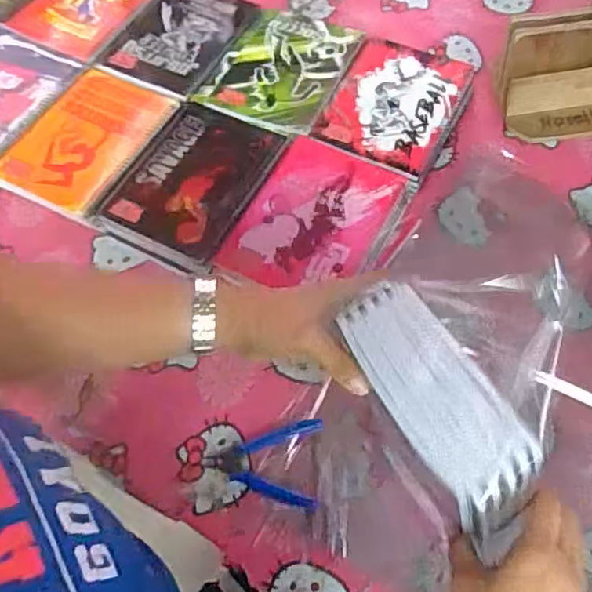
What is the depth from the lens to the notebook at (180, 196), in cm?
72.9
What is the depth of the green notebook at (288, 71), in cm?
81.9
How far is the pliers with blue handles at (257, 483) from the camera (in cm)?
61.2
